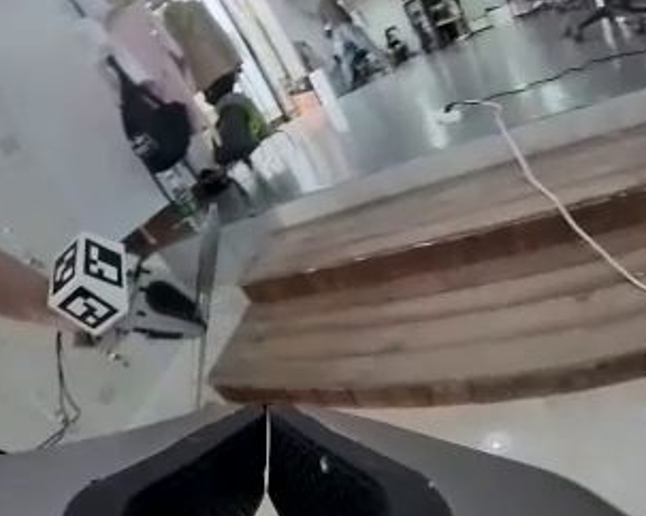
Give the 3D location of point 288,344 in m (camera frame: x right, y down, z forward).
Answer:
(-0.089, 0.236, 0.864)

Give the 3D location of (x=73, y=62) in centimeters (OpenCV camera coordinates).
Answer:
(-136.9, -112.6, 131.9)

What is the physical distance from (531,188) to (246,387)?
2.994 ft

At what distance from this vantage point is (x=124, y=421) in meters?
0.937

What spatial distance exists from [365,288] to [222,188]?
1529 millimetres

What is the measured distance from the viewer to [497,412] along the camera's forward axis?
1.949 feet

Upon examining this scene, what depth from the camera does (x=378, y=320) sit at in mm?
806

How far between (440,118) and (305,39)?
17.511ft

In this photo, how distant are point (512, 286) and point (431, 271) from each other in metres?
0.215

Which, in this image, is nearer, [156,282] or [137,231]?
[156,282]

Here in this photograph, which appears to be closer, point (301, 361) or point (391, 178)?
point (301, 361)

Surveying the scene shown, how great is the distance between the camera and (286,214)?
1.277 metres

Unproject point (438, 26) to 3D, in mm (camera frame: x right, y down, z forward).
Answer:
(2059, -3828, 4726)

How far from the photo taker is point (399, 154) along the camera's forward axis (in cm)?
116.0

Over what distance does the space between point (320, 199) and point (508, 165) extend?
0.645 m

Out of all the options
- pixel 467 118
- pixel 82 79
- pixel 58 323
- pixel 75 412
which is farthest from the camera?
pixel 82 79

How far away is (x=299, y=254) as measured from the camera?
106.2 centimetres

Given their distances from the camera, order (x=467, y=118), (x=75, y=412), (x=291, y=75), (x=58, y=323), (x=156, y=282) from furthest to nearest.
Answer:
(x=291, y=75) → (x=467, y=118) → (x=75, y=412) → (x=156, y=282) → (x=58, y=323)

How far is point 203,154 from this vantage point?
208.2 centimetres

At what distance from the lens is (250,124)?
2.124m

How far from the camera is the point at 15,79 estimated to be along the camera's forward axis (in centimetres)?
102.6

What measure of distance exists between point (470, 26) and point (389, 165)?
5.413 meters

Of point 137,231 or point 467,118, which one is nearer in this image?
point 467,118
